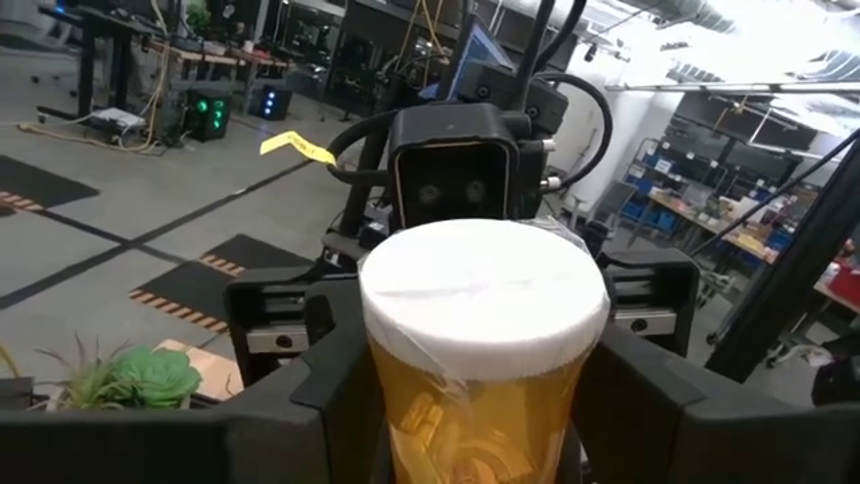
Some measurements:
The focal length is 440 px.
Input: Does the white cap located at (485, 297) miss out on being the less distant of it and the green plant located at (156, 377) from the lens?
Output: no
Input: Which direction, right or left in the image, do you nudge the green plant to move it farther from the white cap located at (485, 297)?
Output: left
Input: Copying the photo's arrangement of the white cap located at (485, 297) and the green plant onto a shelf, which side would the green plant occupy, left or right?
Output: left
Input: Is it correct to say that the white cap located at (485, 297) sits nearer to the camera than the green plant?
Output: yes
